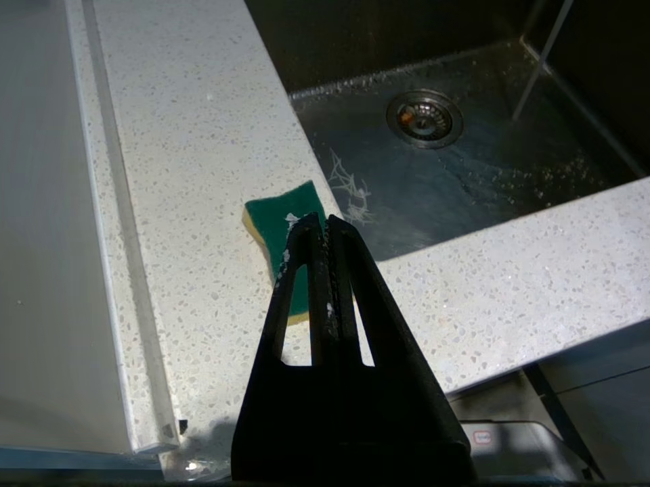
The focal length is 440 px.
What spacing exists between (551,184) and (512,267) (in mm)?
362

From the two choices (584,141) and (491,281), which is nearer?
(491,281)

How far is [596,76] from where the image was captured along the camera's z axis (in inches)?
26.03

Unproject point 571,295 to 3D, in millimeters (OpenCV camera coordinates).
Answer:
(168, 36, 316)

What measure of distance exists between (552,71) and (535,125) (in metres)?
0.117

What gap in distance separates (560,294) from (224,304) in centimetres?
23.0

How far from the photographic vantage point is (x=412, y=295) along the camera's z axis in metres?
0.307

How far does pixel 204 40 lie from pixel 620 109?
56.4 centimetres

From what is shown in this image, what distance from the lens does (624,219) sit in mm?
351

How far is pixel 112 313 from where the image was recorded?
0.252 m

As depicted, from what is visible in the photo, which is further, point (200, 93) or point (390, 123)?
point (390, 123)

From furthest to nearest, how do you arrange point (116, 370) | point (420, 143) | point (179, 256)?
point (420, 143)
point (179, 256)
point (116, 370)

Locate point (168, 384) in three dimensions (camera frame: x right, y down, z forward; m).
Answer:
(-0.096, 0.087, 0.262)

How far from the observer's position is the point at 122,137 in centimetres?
36.1

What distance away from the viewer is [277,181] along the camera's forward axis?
1.140ft

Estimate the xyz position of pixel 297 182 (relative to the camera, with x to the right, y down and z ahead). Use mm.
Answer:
(-22, -48, 347)

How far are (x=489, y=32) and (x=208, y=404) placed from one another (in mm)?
710

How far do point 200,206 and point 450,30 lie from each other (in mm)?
553

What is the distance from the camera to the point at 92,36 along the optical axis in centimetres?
42.3

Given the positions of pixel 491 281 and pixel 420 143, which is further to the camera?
pixel 420 143

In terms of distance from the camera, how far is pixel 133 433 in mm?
219

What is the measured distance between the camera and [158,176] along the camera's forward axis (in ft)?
1.120

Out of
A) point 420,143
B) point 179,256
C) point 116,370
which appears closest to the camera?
point 116,370
